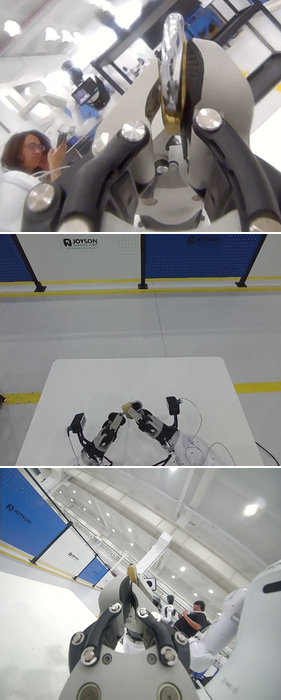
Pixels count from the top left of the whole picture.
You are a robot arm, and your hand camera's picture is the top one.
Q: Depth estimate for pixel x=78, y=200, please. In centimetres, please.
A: 7.7 centimetres
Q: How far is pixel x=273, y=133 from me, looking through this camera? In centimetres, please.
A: 53.3 centimetres
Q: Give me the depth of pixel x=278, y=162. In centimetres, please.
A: 45.6 centimetres
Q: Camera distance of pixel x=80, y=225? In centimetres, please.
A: 7.6 centimetres
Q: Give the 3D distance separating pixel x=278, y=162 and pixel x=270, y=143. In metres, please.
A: 0.069 metres
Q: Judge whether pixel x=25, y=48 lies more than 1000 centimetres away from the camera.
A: No
